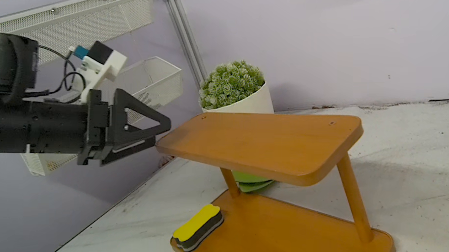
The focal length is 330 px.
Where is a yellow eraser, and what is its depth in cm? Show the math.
Location: (211, 210)
Edges: (177, 239), (215, 206)
Size in pixels = sqrt((215 - 177)^2 + (239 - 206)^2) = 50 px
Actual size: about 7.0 cm
Depth = focal length * actual size / size in pixels = 330 * 7.0 / 50 = 46.2 cm
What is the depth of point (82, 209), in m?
0.74
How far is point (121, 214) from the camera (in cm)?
65.1
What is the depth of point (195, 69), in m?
0.98
